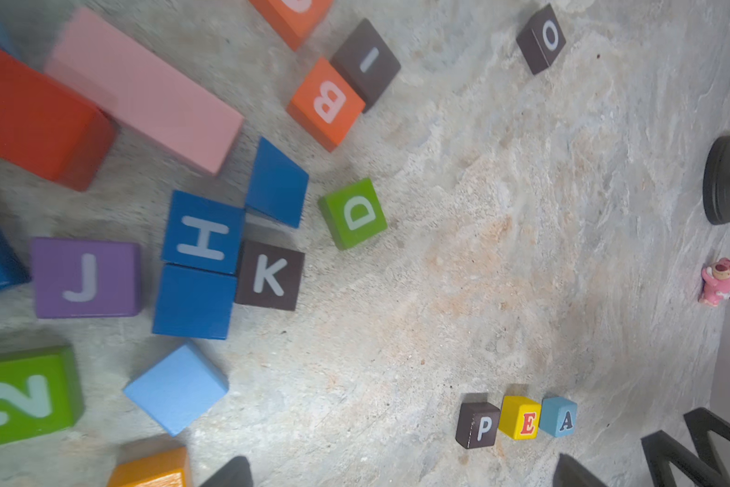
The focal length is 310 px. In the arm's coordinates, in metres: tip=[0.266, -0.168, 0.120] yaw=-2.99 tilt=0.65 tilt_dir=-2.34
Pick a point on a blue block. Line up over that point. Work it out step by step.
Blue block: pixel (182, 385)
Going straight down, the gripper lands at: (313, 364)
Error right in the image ≈ -0.062 m
Error up in the image ≈ 0.005 m (measured in the arm's xy plane; from this camera angle, the point appears below the landing spot)
Image right, in the arm's axes = (cos(yaw), sin(yaw)) = (cos(-2.99), sin(-2.99)) = (-0.989, -0.151)
Image up, in the arm's axes = (-sin(yaw), cos(yaw)) = (0.151, -0.989)
Move = error right * image right + error up * image up = -0.062 * (-0.989, -0.151) + 0.005 * (0.151, -0.989) = (0.062, 0.004) m
Target = tip + move = (0.266, -0.168) + (0.062, 0.004) = (0.328, -0.164) m
Length of the move = sqrt(0.062^2 + 0.004^2) = 0.062 m
Lined up already (within 0.02 m)? 0.062 >= 0.02, so no
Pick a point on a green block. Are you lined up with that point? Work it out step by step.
Green block: pixel (350, 208)
Going straight down, the gripper lands at: (313, 364)
Error right in the image ≈ 0.019 m
Error up in the image ≈ 0.083 m
Image right, in the arm's axes = (cos(yaw), sin(yaw)) = (cos(-2.99), sin(-2.99)) = (-0.989, -0.151)
Image up, in the arm's axes = (-sin(yaw), cos(yaw)) = (0.151, -0.989)
Move = error right * image right + error up * image up = 0.019 * (-0.989, -0.151) + 0.083 * (0.151, -0.989) = (-0.006, -0.085) m
Target = tip + move = (0.266, -0.168) + (-0.006, -0.085) = (0.260, -0.253) m
Length of the move = sqrt((-0.006)^2 + (-0.085)^2) = 0.085 m
Lined up (within 0.02 m)? 0.085 >= 0.02, so no
